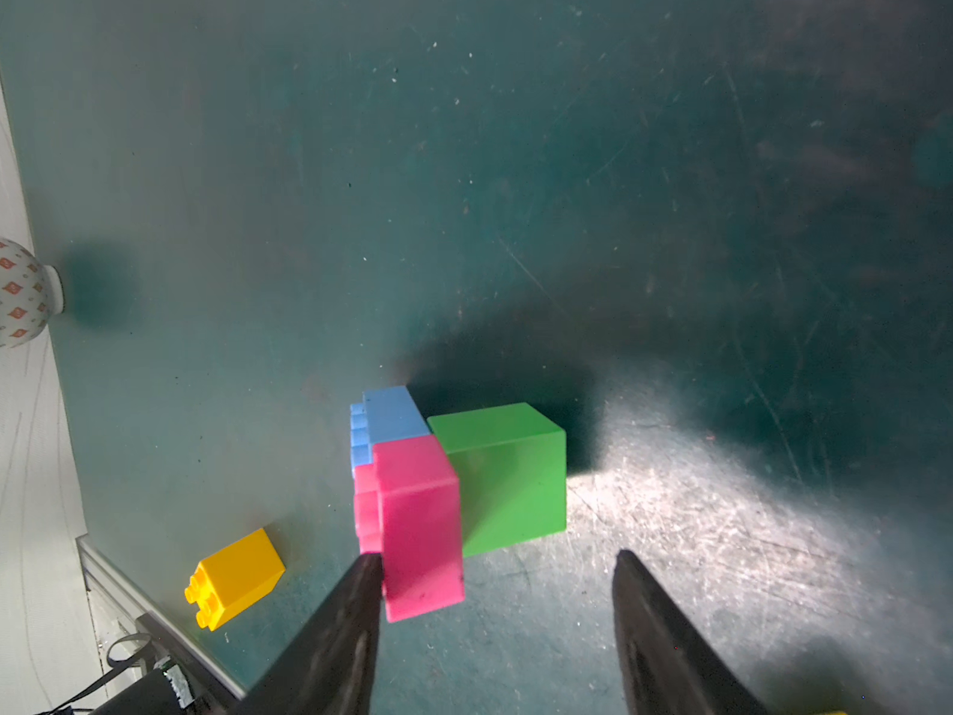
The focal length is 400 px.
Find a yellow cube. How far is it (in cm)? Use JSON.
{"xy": [238, 575], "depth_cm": 25.5}
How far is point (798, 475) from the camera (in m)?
0.114
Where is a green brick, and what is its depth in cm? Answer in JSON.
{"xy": [502, 446], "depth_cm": 12.1}
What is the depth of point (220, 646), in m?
0.347
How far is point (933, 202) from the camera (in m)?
0.093
